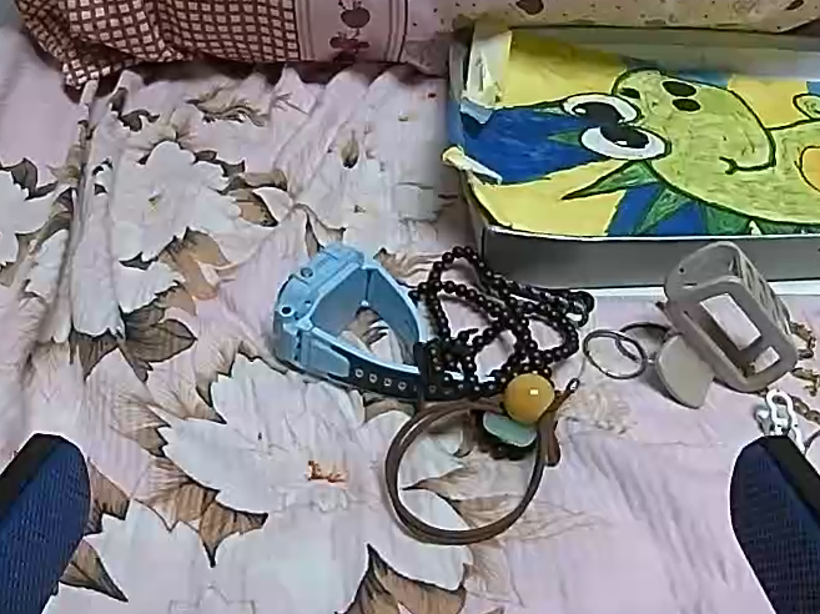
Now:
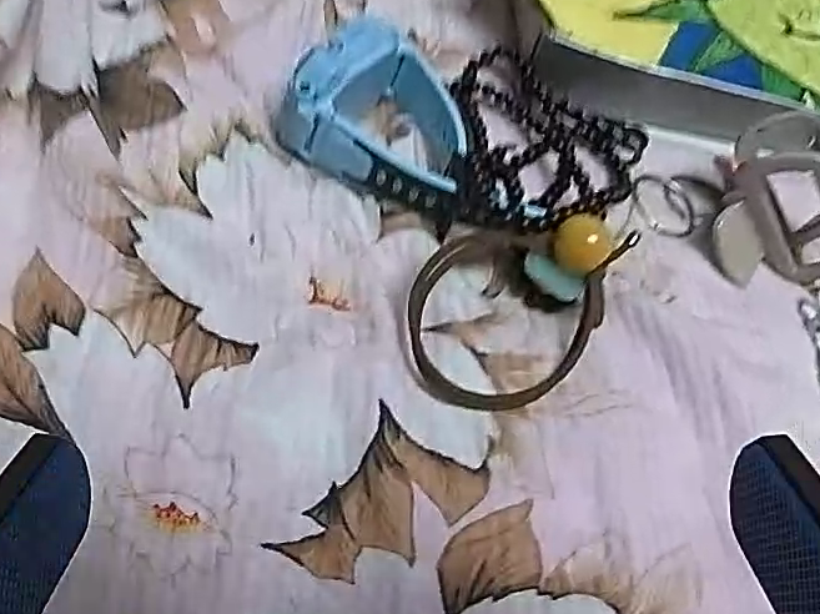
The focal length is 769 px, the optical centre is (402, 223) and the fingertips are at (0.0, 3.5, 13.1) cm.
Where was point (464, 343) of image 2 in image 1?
[439, 494]
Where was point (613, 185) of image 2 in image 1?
[564, 344]
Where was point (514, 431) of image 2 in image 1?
[485, 557]
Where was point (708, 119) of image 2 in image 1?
[651, 269]
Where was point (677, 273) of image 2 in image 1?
[629, 409]
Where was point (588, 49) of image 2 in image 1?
[530, 233]
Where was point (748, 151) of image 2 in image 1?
[674, 289]
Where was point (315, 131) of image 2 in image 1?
[300, 343]
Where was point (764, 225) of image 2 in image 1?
[703, 349]
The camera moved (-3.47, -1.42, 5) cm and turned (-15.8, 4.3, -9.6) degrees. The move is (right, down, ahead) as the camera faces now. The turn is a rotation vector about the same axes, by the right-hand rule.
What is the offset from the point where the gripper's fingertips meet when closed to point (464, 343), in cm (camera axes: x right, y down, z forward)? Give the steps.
Same point in image 1: (439, 494)
Lens distortion: small
Corrected for the turn = (439, 494) rotated by (15.8, -4.3, 9.6) degrees = (355, 270)
Shift in x = 355 − 464 = -109 px
Pixels from centre = 355 − 402 = -47 px
Depth = (focal length × move right − pixels from centre × move ahead) ÷ shift = (769 × (-3.47) − (-47) × 5) ÷ (-109) = (-2668.43 − (-235)) ÷ (-109) = -2433.43 ÷ (-109) = 22.3 cm
Right of the camera = (x − centre x) × depth ÷ focal length = (464 − 402) × 22.3 ÷ 769 = 1.8 cm
Down from the camera = (y − centre y) × depth ÷ focal length = (343 − 223) × 22.3 ÷ 769 = 3.5 cm
Offset = (right, down, depth) − fingertips = (1.8, 3.5, 22.3) − (0.0, 3.5, 13.1) = (1.8, 0.0, 9.2) cm
Would closing now pinch that exact spot? no
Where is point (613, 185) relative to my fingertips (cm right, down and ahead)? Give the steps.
Same point in image 1: (564, 344)
Lens distortion: small
Corrected for the turn = (564, 344) rotated by (15.8, -4.3, 9.6) degrees = (499, 151)
Shift in x = 499 − 613 = -114 px
Pixels from centre = 499 − 402 = 97 px
Depth = (focal length × move right − pixels from centre × move ahead) ÷ shift = (769 × (-3.47) − 97 × 5) ÷ (-114) = (-2668.43 − 485) ÷ (-114) = -3153.43 ÷ (-114) = 27.7 cm
Right of the camera ≈ 7.8 cm
Down from the camera ≈ -1.4 cm
Offset = (right, down, depth) − fingertips = (7.8, -1.4, 27.7) − (0.0, 3.5, 13.1) = (7.8, -4.9, 14.6) cm
Would closing now pinch that exact spot? no
